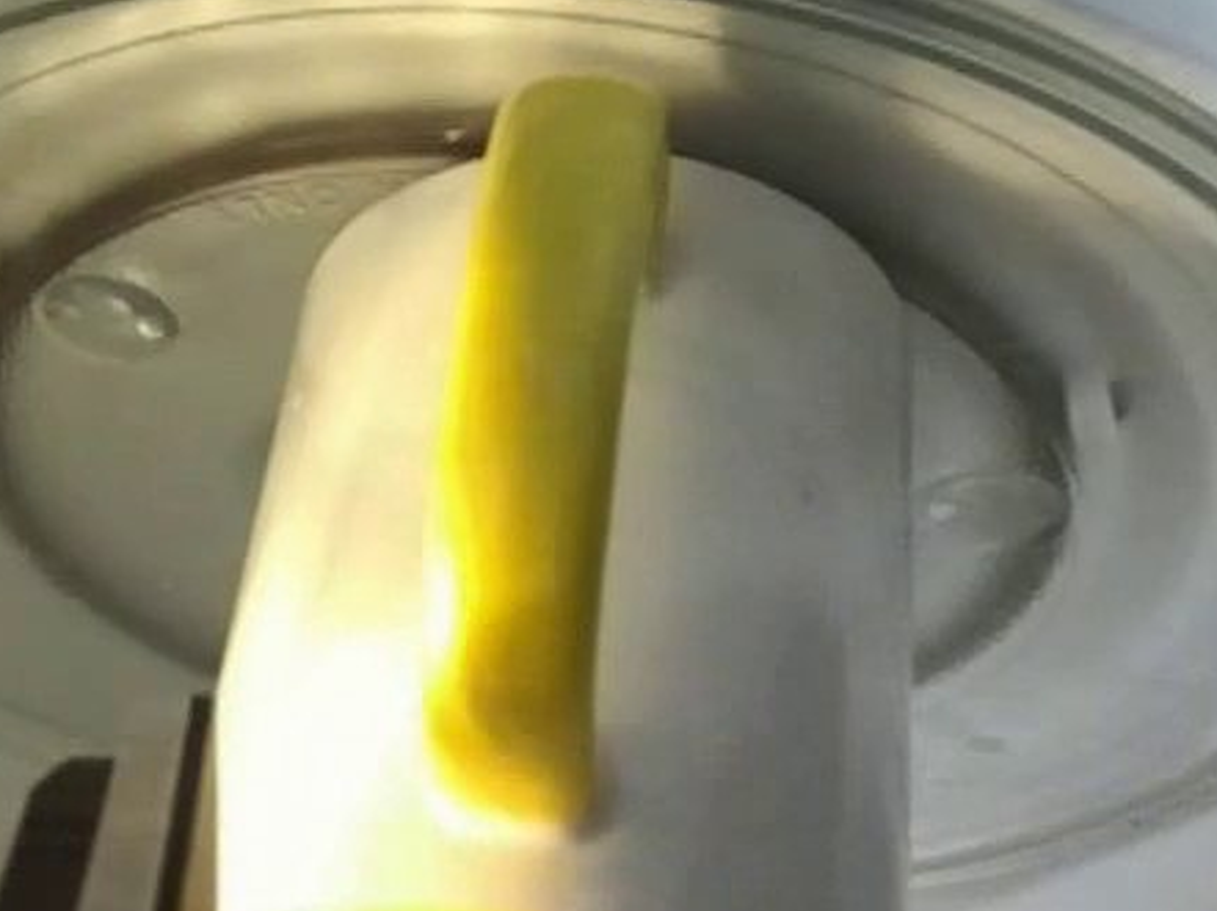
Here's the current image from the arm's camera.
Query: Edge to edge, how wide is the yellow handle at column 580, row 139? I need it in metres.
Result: 0.015 metres
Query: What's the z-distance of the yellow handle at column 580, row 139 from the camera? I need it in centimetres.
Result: 18.2 centimetres
